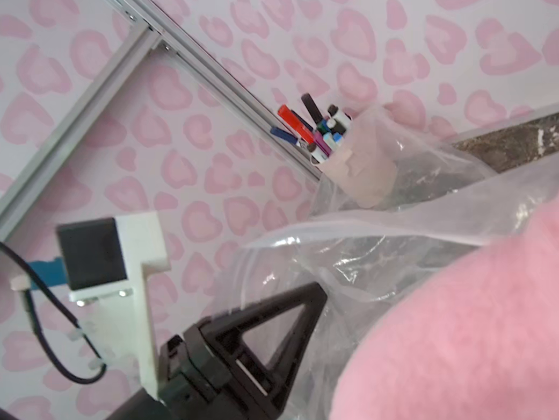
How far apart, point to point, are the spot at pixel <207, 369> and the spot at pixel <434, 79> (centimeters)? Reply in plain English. ~47.5 centimeters
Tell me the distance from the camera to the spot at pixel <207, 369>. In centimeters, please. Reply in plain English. Somewhere near 18.2 centimeters.
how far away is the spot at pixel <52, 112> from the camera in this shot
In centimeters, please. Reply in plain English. 64.6 centimeters, roughly.
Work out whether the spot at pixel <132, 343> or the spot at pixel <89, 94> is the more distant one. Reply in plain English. The spot at pixel <89, 94> is farther.
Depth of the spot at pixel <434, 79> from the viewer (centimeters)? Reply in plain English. Depth: 49.8 centimeters.
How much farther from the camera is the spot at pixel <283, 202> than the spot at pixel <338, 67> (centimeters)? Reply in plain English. Estimated 22.2 centimeters.
